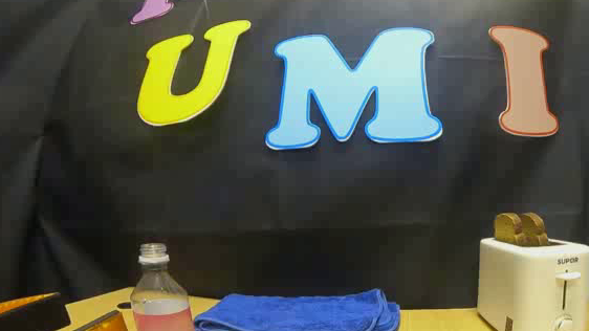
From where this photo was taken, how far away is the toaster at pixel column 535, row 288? 12.4 in.
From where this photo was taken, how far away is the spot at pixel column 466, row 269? 21.5 in.
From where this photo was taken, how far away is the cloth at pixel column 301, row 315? 20.8 in.
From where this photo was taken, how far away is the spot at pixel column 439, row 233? 22.6 in.
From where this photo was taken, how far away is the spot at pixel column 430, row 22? 26.4 in.
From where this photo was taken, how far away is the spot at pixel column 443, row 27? 26.0 in.
